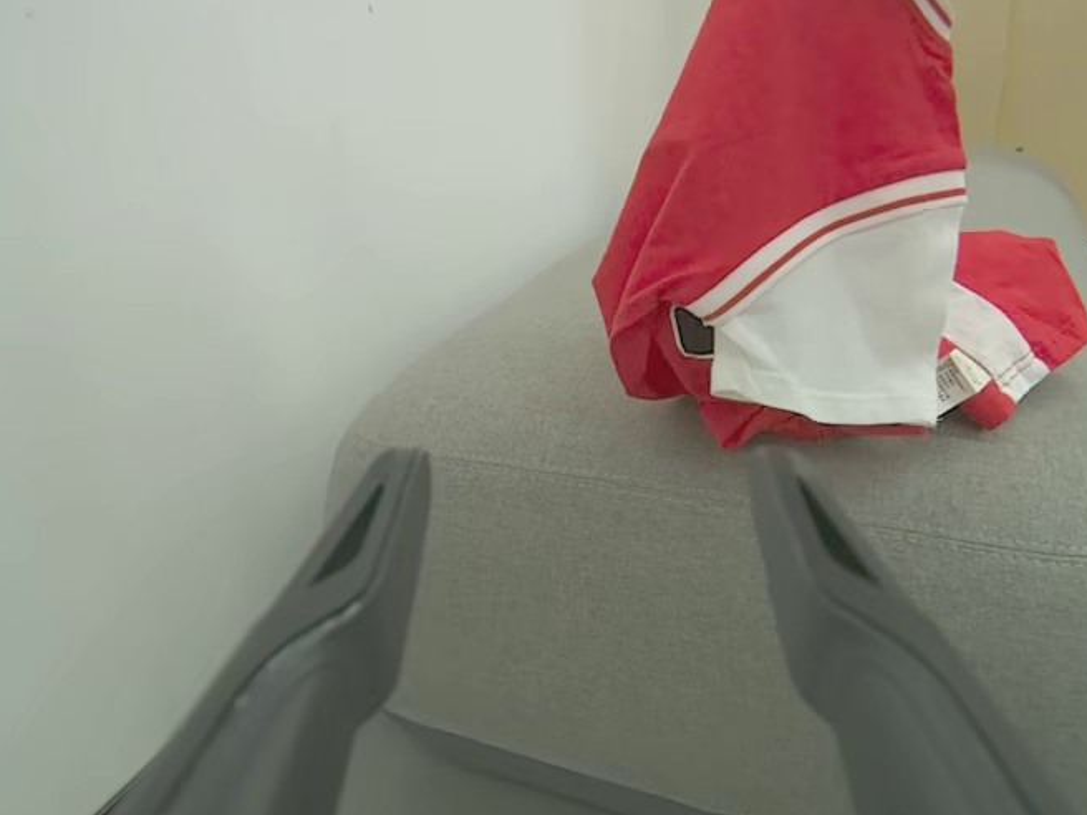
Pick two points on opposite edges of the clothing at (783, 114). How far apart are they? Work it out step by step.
Physical size ≈ 14.2 cm
Edges: (668, 103), (960, 133)
Apparent size = √((960 - 668)² + (133 - 103)²) = 294 px
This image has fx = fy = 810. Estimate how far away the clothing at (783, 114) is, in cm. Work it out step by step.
Depth = focal length · physical size / apparent size = 810 · 14.2 / 294 = 39.1 cm
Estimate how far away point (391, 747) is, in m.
0.758
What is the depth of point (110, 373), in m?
0.622
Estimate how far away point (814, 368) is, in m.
0.421
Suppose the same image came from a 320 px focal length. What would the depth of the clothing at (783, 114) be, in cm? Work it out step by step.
Depth = focal length · physical size / apparent size = 320 · 14.2 / 294 = 15.5 cm
